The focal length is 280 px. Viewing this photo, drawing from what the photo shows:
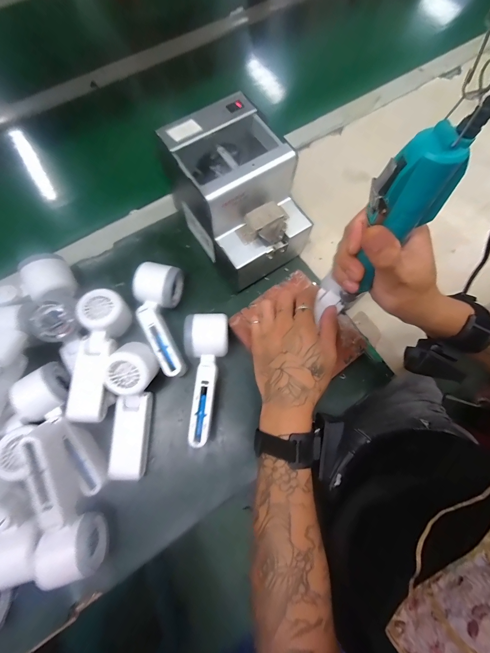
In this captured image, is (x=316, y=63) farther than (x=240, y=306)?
Yes

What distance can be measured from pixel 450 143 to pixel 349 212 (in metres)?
0.331

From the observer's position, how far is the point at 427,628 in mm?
217

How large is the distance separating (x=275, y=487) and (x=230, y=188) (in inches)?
12.68

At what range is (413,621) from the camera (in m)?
0.230

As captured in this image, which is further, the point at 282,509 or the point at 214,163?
the point at 214,163

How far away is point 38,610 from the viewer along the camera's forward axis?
34.1 centimetres

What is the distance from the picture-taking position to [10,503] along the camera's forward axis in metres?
0.292

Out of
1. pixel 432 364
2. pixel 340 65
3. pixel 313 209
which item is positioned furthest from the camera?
pixel 340 65

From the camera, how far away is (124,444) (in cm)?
34.4

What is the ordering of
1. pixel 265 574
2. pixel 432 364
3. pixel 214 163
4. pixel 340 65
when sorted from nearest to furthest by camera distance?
pixel 265 574
pixel 432 364
pixel 214 163
pixel 340 65

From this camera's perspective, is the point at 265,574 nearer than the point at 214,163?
Yes

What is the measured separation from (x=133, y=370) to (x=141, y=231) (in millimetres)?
230

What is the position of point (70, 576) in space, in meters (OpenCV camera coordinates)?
(-0.174, 0.250, 0.283)

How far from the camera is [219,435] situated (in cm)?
36.9

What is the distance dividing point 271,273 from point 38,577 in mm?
437

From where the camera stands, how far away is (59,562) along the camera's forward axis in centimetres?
28.4

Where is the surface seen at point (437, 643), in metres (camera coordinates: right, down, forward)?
(0.138, 0.228, 0.204)

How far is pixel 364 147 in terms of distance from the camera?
498 millimetres

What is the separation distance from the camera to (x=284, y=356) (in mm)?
311

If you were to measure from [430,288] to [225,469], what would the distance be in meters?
0.317

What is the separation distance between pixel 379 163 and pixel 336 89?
0.945 meters

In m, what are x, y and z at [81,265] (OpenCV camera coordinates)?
(-0.243, -0.091, 0.422)
